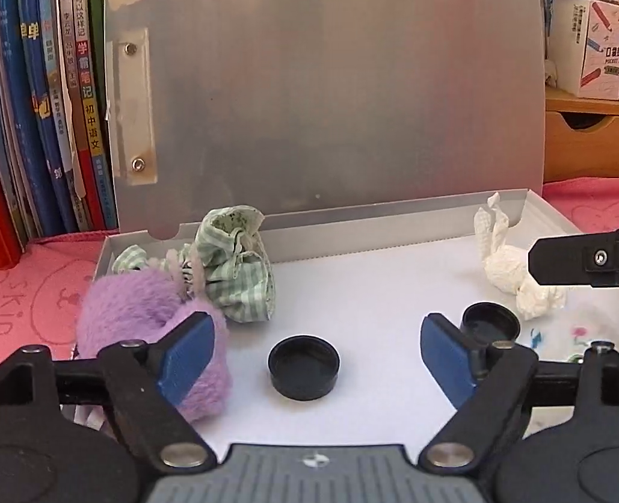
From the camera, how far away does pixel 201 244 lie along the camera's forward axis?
22.0 cm

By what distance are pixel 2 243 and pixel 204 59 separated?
198 mm

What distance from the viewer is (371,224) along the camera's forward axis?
29.4 cm

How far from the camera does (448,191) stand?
0.323 meters

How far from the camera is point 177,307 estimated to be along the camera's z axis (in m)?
0.198

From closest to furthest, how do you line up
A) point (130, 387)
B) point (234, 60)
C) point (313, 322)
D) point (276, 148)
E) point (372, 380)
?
point (130, 387), point (372, 380), point (313, 322), point (234, 60), point (276, 148)

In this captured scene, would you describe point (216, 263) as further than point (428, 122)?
No

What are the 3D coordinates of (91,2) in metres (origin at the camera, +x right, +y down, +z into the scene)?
(-0.146, -0.161, 0.239)

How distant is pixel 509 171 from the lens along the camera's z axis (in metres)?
0.321

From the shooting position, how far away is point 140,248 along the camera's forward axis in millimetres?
245

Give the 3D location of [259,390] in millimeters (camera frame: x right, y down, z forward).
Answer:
(-24, 67, 210)

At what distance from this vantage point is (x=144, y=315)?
7.40 inches

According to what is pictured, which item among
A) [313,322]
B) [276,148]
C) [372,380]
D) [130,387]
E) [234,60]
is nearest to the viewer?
[130,387]

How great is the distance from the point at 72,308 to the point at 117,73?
0.150 metres

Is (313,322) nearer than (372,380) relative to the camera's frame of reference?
No

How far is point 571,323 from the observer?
233 mm

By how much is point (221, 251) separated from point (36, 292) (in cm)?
14.4

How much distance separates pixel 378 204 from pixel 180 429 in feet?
0.784

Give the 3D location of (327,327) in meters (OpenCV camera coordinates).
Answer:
(0.010, 0.041, 0.245)

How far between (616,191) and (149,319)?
42.9 cm

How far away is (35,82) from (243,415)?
0.801 feet

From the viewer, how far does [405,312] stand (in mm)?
253

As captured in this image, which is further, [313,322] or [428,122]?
[428,122]
